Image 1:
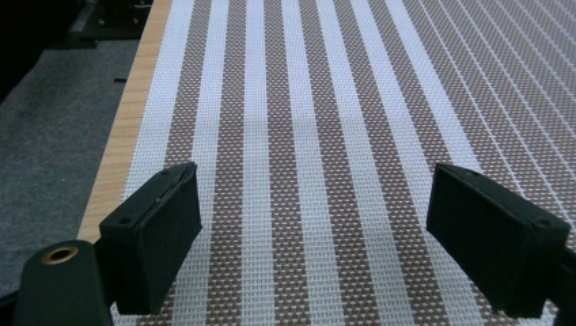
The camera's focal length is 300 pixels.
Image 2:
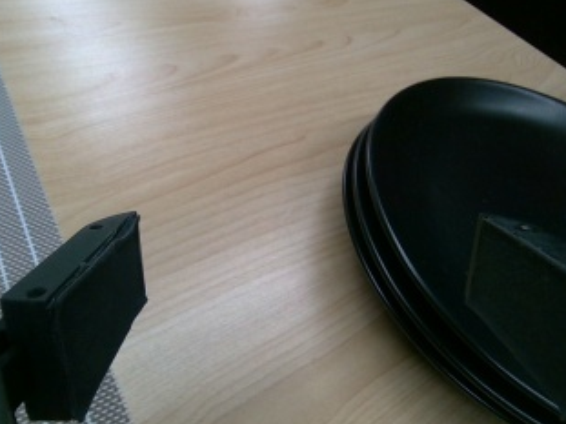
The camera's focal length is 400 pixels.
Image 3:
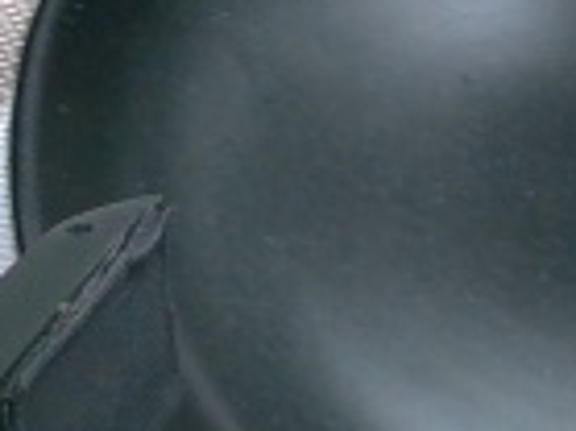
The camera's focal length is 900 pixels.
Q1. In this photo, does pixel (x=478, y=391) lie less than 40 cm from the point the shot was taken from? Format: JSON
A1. {"answer": true}

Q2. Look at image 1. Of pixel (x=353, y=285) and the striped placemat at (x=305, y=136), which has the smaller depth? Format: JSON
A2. {"answer": "pixel (x=353, y=285)"}

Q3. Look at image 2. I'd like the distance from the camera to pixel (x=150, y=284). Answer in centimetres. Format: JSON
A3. {"answer_cm": 17.5}

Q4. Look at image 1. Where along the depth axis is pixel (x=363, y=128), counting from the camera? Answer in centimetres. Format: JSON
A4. {"answer_cm": 13.7}

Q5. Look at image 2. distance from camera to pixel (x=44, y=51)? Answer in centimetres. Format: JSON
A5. {"answer_cm": 25.4}

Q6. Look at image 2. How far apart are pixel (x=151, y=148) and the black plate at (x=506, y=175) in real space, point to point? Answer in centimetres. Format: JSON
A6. {"answer_cm": 21.5}

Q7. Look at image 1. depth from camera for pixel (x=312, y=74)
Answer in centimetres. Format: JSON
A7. {"answer_cm": 15.5}

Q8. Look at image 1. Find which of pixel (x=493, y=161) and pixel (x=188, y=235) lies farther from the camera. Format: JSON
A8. {"answer": "pixel (x=493, y=161)"}

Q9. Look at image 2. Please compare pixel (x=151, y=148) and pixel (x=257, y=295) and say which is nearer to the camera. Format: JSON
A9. {"answer": "pixel (x=257, y=295)"}

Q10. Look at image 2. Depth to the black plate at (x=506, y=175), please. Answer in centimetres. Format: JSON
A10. {"answer_cm": 24.8}

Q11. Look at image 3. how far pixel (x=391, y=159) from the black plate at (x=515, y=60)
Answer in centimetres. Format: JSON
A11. {"answer_cm": 4.5}

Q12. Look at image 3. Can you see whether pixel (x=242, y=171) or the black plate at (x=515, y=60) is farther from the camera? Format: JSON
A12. {"answer": "black plate at (x=515, y=60)"}

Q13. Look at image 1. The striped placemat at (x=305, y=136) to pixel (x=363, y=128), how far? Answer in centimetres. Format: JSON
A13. {"answer_cm": 2.7}

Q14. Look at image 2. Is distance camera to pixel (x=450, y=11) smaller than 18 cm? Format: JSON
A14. {"answer": false}

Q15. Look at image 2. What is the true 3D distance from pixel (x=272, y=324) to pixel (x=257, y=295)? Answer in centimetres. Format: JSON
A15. {"answer_cm": 1.5}

